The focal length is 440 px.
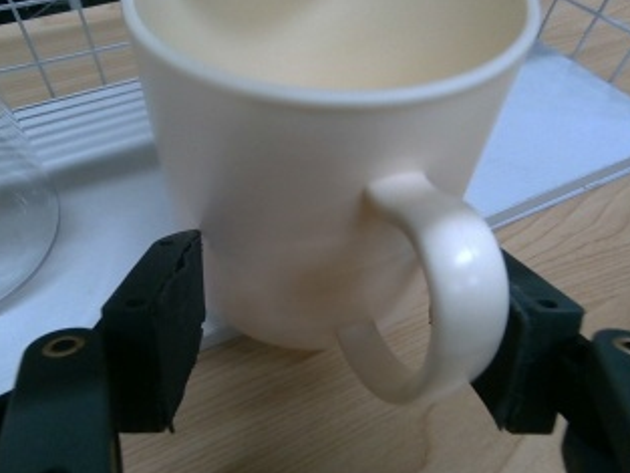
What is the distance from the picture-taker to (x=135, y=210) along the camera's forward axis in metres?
0.166

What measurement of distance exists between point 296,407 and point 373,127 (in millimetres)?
107

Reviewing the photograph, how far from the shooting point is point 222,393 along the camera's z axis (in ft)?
0.467

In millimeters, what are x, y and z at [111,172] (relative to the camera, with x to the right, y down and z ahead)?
(-86, -27, 177)

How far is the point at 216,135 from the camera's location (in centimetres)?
6.8

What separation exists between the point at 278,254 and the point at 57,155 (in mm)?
146

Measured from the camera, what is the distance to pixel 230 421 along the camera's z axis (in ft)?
0.449

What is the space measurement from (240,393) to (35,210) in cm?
8.8

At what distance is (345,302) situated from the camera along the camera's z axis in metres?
0.100

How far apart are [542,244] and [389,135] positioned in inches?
5.97

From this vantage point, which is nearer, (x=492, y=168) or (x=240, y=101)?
(x=240, y=101)

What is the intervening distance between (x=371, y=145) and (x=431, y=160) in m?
0.014

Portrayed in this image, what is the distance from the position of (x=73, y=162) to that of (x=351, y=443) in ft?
0.511

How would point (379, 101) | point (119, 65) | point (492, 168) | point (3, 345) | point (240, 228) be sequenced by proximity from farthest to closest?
point (119, 65), point (492, 168), point (3, 345), point (240, 228), point (379, 101)

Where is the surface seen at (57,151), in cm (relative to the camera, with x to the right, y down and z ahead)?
(-11.3, -3.7, 18.2)

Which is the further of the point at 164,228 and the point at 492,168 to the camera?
the point at 492,168

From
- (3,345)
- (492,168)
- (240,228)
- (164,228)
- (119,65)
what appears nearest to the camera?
(240,228)

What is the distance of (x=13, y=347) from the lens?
129mm

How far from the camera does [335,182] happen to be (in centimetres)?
8.3

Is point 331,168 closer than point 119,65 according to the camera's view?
Yes

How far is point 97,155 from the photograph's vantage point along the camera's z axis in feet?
0.597

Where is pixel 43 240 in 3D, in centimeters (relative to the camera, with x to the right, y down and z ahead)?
(-9.0, 0.1, 13.7)

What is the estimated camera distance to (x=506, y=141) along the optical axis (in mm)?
207
